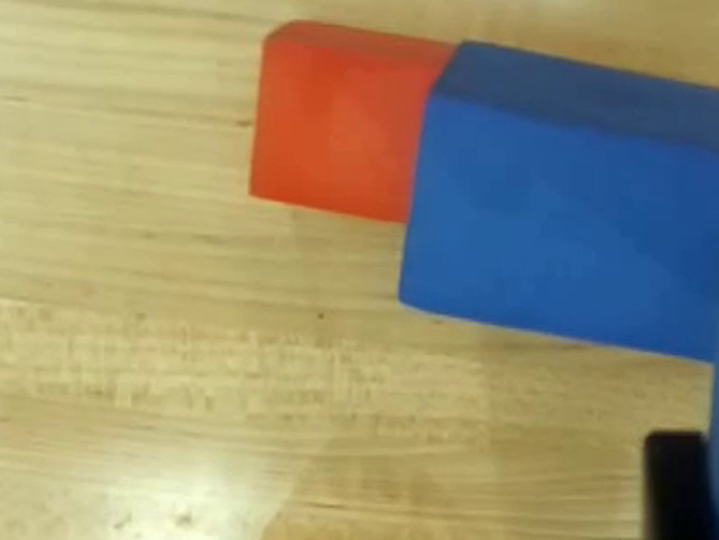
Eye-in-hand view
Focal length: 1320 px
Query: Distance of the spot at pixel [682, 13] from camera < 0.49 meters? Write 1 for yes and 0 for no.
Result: 1
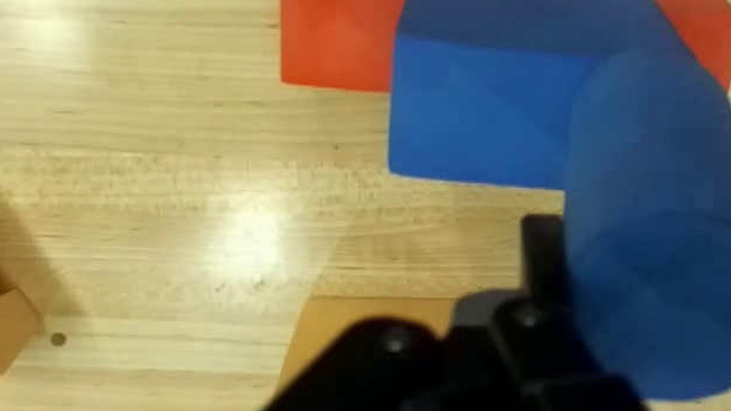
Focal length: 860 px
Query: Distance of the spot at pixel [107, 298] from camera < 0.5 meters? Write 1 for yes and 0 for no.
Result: 1
